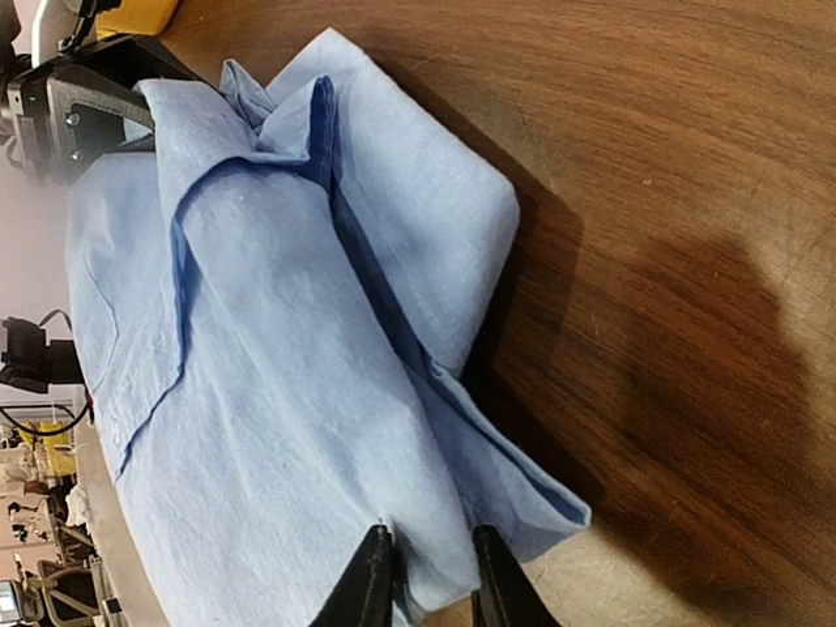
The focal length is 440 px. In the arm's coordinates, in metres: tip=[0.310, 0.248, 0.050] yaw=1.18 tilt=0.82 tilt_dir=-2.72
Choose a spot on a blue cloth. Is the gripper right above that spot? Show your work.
Blue cloth: pixel (282, 274)
Where the gripper would land: (431, 548)
Offset right in the picture ≈ -0.037 m
Offset up in the picture ≈ 0.067 m
Picture right, in the arm's axes = (cos(yaw), sin(yaw)) = (cos(1.18), sin(1.18)) = (0.381, 0.925)
Picture up, in the arm's axes = (-sin(yaw), cos(yaw)) = (-0.925, 0.381)
Move = offset right * picture right + offset up * picture up = -0.037 * (0.381, 0.925) + 0.067 * (-0.925, 0.381) = (-0.076, -0.009) m
Goal = tip + move = (0.310, 0.248) + (-0.076, -0.009) = (0.234, 0.239) m
Distance to move = sqrt((-0.076)^2 + (-0.009)^2) = 0.077 m
Lined up (within 0.02 m)? 0.077 >= 0.02, so no
